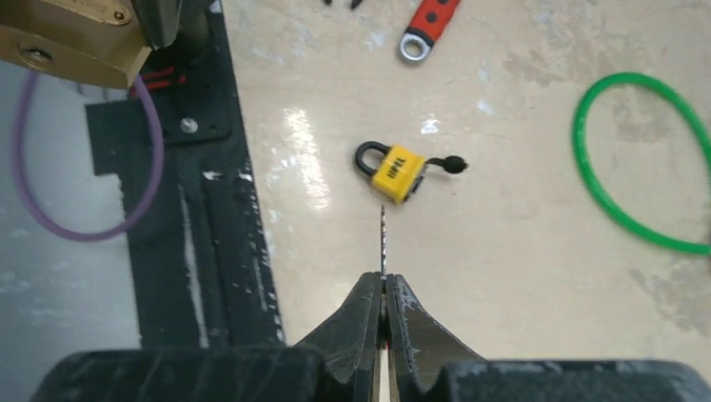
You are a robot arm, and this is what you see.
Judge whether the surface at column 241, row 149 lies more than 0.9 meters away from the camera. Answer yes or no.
no

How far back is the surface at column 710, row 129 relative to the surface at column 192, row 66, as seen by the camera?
0.092 meters

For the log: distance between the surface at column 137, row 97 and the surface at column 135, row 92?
0.005 meters

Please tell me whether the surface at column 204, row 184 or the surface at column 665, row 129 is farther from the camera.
the surface at column 665, row 129

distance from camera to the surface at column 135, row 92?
0.422 meters

